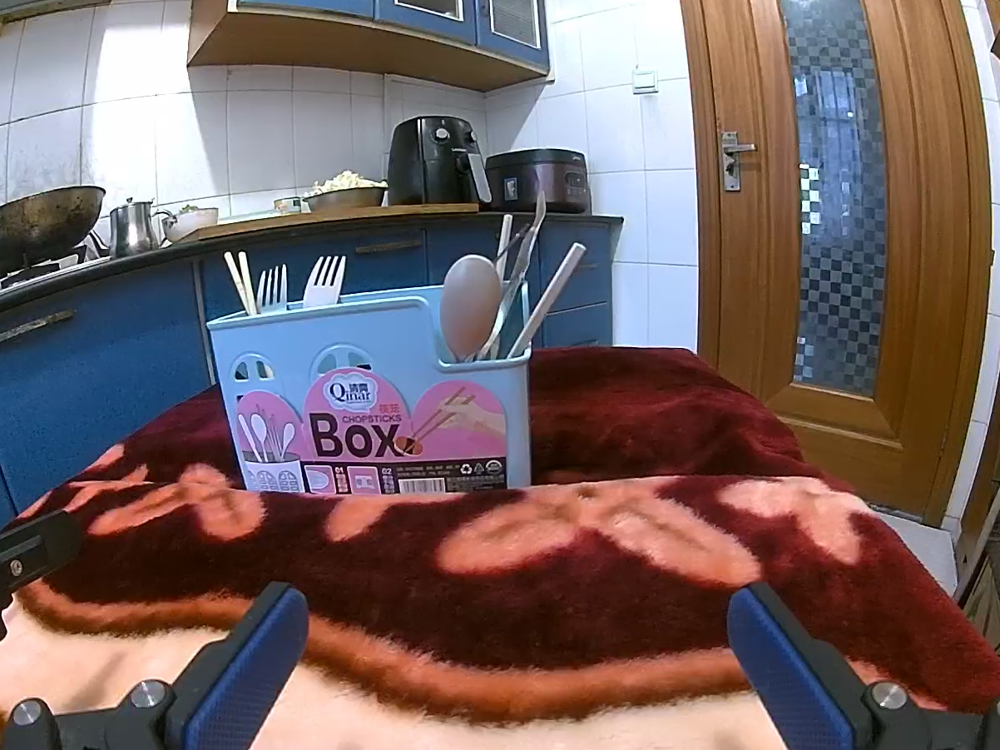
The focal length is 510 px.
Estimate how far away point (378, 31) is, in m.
0.923
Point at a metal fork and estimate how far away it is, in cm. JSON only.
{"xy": [327, 277], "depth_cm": 30.6}
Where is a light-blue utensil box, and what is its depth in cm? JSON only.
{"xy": [349, 398], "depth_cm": 26.2}
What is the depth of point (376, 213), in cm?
82.4
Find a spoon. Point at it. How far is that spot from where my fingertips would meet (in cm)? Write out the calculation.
Where the fingertips would meet: at (519, 581), depth: about 12.9 cm
Spoon: at (470, 296), depth: about 22.3 cm
Ahead = object depth - fingertip depth = 22.3 - 12.9 = 9.4 cm
Right of the fingertips: about -2.1 cm
Down from the fingertips: about -10.1 cm
Total distance = sqrt(ahead^2 + right^2 + down^2) = sqrt(9.4^2 + (-2.1)^2 + (-10.1)^2) = 14.0 cm
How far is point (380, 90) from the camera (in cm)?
126.4
